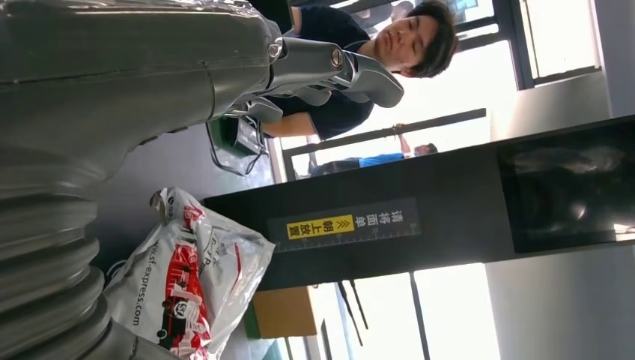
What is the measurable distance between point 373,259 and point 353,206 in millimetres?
76

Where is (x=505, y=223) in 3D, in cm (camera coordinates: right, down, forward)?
(23.3, 5.7, 39.9)

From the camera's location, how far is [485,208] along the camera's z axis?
0.403m

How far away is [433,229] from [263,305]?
414 millimetres

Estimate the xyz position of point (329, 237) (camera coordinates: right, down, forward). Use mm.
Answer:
(16, 83, 450)

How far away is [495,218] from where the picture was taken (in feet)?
1.316

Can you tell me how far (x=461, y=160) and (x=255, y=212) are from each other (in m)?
0.291

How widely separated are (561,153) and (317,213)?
310 millimetres

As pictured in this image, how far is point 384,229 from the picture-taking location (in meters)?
0.432

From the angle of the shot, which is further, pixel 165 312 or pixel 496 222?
pixel 496 222

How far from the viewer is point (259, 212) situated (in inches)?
18.68

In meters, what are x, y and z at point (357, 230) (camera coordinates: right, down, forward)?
(0.054, 0.072, 0.441)

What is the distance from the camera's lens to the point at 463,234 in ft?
1.346

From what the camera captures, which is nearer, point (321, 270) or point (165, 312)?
point (165, 312)

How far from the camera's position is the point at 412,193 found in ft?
1.381

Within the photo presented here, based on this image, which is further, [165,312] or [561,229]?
[561,229]

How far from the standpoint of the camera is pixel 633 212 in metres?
0.369

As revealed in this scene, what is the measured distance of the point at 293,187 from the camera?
461 millimetres

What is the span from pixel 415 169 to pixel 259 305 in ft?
1.468

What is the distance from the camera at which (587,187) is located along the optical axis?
0.377m

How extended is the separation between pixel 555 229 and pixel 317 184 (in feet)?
0.985
